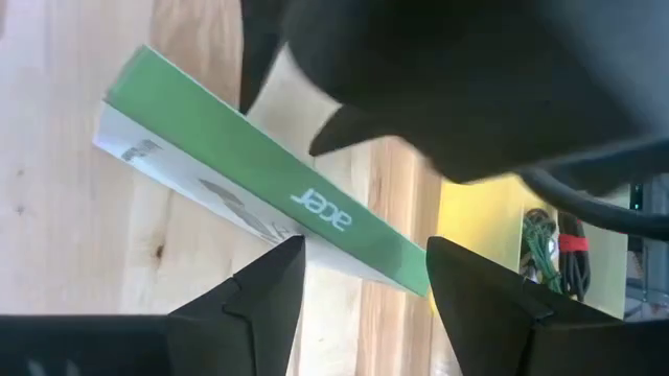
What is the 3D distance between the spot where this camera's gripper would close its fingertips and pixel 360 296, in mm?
112

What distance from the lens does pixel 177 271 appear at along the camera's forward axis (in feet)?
0.472

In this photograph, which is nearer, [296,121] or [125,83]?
[125,83]

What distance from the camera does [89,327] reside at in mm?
35

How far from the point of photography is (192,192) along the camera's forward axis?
0.126 meters

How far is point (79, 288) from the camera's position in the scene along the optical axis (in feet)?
0.403

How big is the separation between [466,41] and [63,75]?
0.452ft

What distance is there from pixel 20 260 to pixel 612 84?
16.1 cm

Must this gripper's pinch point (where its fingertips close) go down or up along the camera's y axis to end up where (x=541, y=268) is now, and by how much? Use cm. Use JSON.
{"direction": "down", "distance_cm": 5.6}

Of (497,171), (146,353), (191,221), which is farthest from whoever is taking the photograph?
(191,221)

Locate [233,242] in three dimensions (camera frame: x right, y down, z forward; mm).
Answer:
(-48, 25, 160)

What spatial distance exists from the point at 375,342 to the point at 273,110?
0.158 m

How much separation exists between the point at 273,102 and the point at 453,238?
18.0 centimetres

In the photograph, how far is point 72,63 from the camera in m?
0.121

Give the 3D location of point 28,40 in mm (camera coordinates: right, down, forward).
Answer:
(-103, -50, 114)

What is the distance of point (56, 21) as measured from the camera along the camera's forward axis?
11.8 cm

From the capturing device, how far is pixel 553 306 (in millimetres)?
63

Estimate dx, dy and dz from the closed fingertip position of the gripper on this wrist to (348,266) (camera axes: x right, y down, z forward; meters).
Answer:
(-0.006, 0.009, 0.013)

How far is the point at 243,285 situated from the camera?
0.071m

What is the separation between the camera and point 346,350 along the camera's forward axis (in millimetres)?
204

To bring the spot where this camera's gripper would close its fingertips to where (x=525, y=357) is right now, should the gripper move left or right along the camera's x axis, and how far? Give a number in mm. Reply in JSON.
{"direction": "right", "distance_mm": 24}

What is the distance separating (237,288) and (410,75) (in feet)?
0.170

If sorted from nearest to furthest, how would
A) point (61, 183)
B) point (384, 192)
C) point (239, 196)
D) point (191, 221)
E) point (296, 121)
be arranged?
point (239, 196) < point (61, 183) < point (191, 221) < point (296, 121) < point (384, 192)

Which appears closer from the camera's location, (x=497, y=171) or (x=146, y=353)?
(x=146, y=353)

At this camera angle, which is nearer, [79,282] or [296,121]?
[79,282]

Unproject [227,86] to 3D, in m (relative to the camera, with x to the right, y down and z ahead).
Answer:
(-0.050, -0.048, 0.157)
